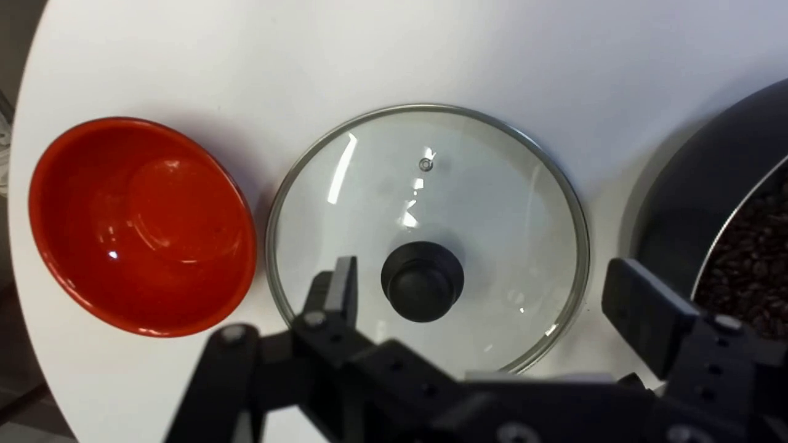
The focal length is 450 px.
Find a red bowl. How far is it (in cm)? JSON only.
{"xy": [140, 219], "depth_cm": 36.3}
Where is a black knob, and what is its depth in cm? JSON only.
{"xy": [422, 277], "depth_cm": 30.5}
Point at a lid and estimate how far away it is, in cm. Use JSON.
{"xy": [425, 191], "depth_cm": 34.0}
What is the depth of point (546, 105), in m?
0.314
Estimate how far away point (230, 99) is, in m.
0.331
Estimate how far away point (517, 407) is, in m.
0.088
